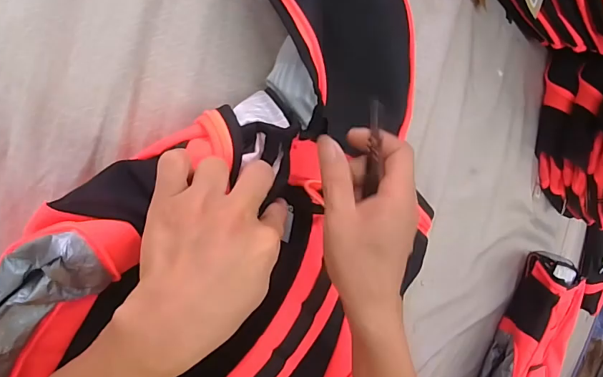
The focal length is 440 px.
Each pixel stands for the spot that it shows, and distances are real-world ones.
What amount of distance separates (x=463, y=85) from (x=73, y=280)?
0.598 m

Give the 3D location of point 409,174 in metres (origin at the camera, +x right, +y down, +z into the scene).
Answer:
(0.080, -0.010, 0.320)

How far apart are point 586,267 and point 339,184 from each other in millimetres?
1377

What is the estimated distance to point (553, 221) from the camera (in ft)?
3.268

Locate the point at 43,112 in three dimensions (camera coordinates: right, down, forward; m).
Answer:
(-0.214, -0.063, 0.316)

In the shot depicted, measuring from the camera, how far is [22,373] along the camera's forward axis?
0.320 metres

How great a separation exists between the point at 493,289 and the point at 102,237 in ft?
2.639

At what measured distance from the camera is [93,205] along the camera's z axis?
28.3 cm

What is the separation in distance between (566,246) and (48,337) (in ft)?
4.192

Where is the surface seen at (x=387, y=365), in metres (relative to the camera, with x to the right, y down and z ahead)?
(0.071, 0.137, 0.318)

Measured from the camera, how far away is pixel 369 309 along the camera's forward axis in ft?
1.023

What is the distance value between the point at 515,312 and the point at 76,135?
36.43 inches

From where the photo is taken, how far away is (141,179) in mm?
302

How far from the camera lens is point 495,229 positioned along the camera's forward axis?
79.5 cm

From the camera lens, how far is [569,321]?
1030 mm

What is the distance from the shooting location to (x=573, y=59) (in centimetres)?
79.9

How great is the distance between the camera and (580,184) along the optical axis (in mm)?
826
